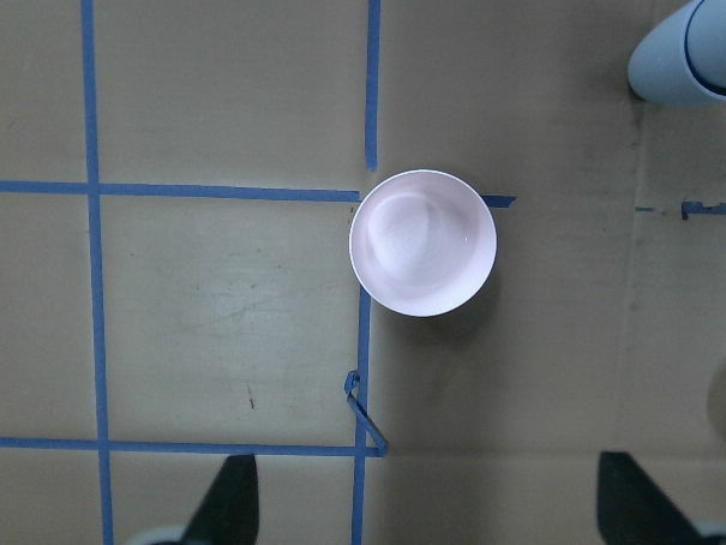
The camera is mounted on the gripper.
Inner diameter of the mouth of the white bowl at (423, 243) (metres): 0.11 metres
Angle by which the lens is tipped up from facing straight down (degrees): 11°
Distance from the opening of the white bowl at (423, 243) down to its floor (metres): 0.04 metres
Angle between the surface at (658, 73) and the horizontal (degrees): 85°
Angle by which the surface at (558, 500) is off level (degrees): 0°
